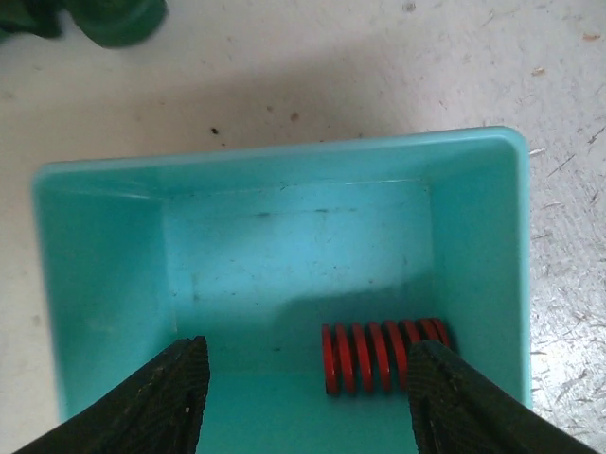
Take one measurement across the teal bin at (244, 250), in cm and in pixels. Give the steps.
True size: about 14.0 cm
Edge pixels: (51, 323), (527, 283)
Apparent size = sqrt((527 - 51)^2 + (323 - 283)^2) = 478 px
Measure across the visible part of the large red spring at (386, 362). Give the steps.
True size: about 2.8 cm
Edge pixels: (384, 321), (388, 390)
Apparent size = sqrt((388 - 384)^2 + (390 - 321)^2) = 69 px
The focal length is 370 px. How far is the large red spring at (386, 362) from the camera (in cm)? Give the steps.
Depth = focal length * true size / apparent size = 370 * 2.8 / 69 = 15.0 cm
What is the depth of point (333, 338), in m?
0.166
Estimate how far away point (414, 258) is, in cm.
17.1
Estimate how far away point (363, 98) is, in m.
0.170
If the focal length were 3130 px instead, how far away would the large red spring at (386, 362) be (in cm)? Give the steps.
Depth = focal length * true size / apparent size = 3130 * 2.8 / 69 = 127.0 cm
